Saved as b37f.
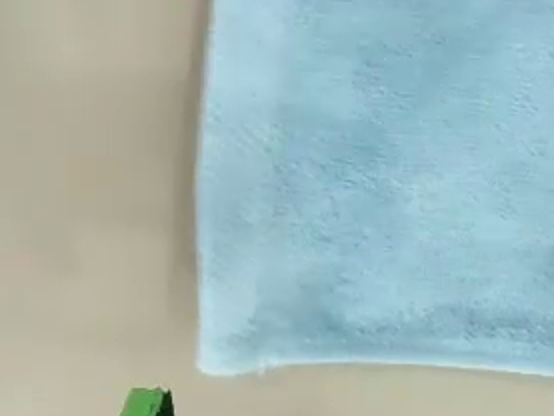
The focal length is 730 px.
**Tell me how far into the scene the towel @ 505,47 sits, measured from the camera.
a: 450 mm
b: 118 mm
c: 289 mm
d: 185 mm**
d

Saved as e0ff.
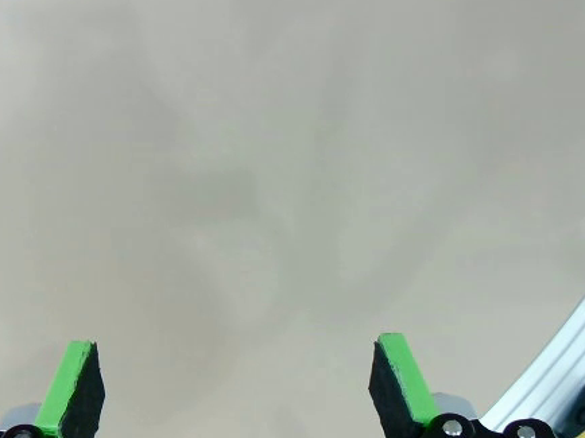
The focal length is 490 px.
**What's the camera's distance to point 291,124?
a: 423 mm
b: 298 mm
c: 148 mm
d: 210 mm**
b

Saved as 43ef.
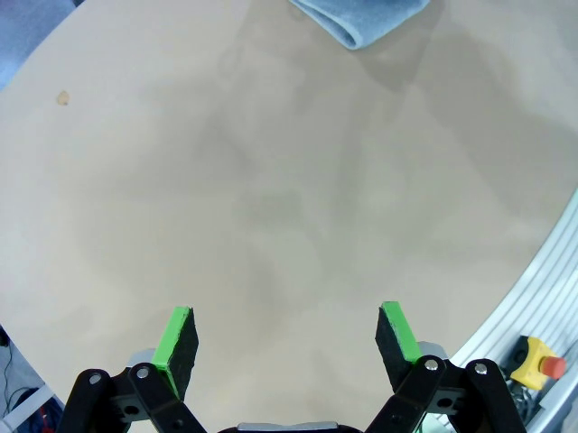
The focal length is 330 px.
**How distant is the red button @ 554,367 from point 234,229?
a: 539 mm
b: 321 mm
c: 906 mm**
a

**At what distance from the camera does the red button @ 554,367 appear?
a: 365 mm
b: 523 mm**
a

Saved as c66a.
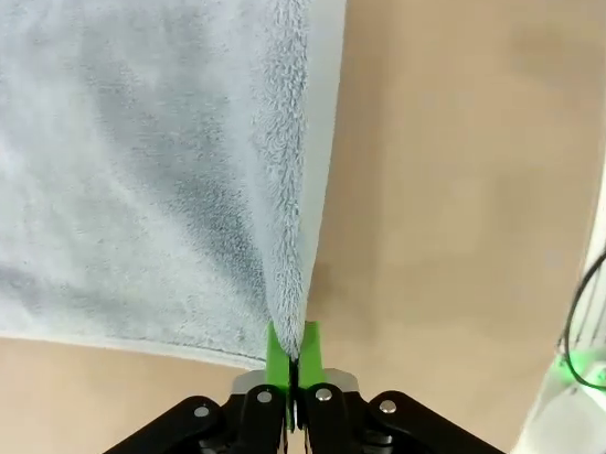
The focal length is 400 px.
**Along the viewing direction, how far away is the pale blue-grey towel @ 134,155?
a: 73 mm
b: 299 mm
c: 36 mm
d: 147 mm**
d

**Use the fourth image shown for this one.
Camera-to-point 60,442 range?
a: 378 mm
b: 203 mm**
b

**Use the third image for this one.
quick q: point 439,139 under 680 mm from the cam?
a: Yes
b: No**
a

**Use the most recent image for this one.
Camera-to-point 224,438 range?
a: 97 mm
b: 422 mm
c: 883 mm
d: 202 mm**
a

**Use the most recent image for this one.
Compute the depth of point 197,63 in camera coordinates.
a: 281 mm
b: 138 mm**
b

